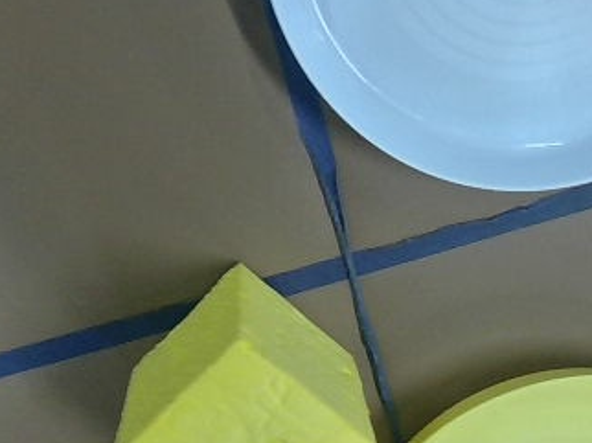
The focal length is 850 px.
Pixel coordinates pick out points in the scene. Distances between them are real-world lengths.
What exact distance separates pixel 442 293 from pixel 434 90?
0.269 feet

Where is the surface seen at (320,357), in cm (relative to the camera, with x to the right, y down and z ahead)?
(0.9, 4.8, 30.5)

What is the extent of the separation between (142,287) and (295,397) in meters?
0.09

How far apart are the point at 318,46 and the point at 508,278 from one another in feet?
0.40

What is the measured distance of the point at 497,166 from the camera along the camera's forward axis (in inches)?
12.21

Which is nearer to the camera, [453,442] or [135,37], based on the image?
[135,37]

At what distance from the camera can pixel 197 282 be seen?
0.33 m

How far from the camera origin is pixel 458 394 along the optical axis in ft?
1.15

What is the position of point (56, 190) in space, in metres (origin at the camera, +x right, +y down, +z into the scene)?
(-0.086, -0.011, 0.312)

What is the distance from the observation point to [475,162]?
1.014 feet

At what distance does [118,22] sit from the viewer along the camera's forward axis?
292 mm

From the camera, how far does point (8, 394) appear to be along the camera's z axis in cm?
33.9

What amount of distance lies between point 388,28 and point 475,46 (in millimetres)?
32

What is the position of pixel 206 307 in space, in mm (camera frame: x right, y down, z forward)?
(-32, 31, 313)

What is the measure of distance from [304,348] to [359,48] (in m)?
0.11

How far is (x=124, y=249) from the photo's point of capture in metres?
0.32

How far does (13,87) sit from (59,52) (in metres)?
0.02

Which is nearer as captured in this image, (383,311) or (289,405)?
(289,405)

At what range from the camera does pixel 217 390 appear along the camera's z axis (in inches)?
10.20

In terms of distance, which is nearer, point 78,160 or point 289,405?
point 289,405

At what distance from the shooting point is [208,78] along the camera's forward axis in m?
0.30
